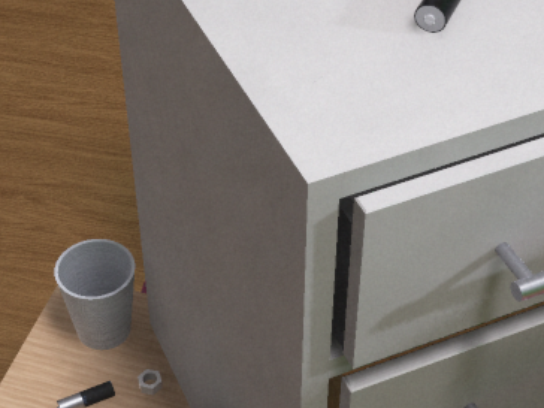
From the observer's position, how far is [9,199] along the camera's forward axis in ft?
7.84

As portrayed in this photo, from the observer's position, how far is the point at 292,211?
0.60m

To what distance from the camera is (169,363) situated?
3.477ft

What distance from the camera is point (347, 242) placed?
62.3 centimetres

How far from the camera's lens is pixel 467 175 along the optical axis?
23.60 inches

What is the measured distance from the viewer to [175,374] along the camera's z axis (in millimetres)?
1047

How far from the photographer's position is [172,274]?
92.9cm

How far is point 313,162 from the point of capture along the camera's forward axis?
577 millimetres

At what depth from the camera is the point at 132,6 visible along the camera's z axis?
790 millimetres
